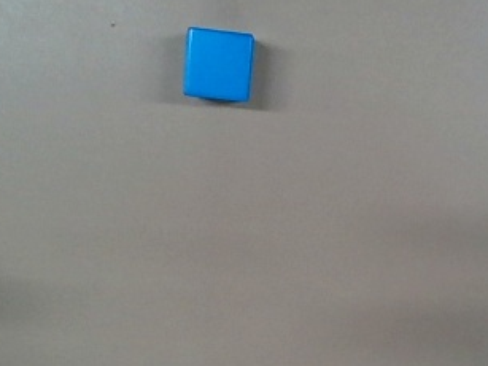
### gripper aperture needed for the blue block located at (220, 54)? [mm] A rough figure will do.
~48 millimeters

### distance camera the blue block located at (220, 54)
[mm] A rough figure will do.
~456 millimeters

